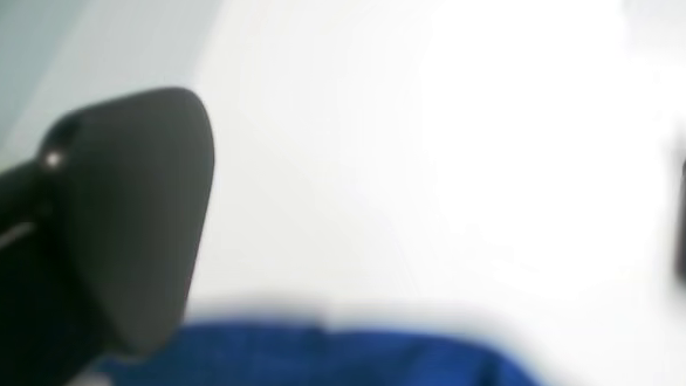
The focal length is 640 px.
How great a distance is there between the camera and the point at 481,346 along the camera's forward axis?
32.8 centimetres

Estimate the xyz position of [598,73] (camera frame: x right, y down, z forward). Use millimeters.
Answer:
(187, -88, 438)

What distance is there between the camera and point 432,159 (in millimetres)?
414

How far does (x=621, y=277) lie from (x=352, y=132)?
0.665 feet

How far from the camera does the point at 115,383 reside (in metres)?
0.36

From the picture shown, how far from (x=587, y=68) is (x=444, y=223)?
0.17 meters

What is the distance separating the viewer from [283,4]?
55.3cm

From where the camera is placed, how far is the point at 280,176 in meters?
0.43

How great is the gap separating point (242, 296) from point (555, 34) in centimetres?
30.0

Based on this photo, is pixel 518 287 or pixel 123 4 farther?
pixel 123 4

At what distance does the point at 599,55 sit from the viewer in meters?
0.45

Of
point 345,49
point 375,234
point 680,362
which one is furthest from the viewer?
point 345,49

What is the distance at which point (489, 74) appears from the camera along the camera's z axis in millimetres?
456

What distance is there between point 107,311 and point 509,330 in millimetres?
283

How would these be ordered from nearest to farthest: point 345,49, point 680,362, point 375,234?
point 680,362 < point 375,234 < point 345,49

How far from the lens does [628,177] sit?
1.227ft

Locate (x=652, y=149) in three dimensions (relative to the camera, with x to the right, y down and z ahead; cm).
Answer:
(20.2, -2.8, 38.5)

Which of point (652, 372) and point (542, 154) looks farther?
point (542, 154)

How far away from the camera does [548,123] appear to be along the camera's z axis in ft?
1.36

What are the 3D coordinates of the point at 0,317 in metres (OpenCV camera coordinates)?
(-0.031, 0.012, 0.069)

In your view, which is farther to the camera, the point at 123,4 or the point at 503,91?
the point at 123,4

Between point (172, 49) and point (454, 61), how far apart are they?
0.23 m

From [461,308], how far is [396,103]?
0.17 meters
